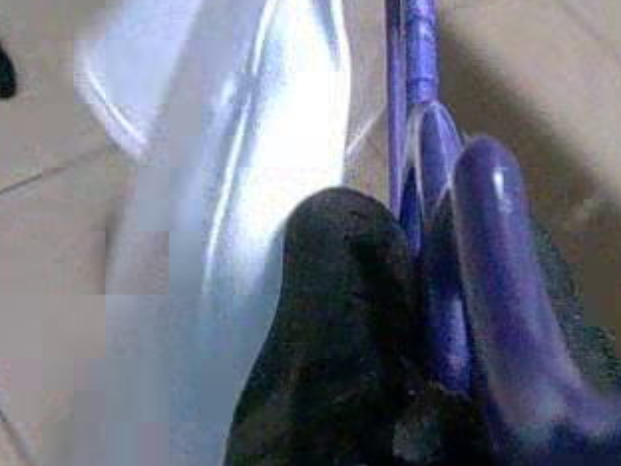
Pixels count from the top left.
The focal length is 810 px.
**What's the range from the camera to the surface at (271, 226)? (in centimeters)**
About 10.2 cm.

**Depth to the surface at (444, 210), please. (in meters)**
The surface at (444, 210) sits about 0.082 m away.

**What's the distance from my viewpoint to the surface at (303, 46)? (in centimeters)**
Approximately 12.8 cm.

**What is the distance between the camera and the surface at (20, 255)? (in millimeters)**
Around 888 mm.

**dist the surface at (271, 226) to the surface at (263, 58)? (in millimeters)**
34 mm or so.

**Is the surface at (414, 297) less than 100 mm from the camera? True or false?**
True.

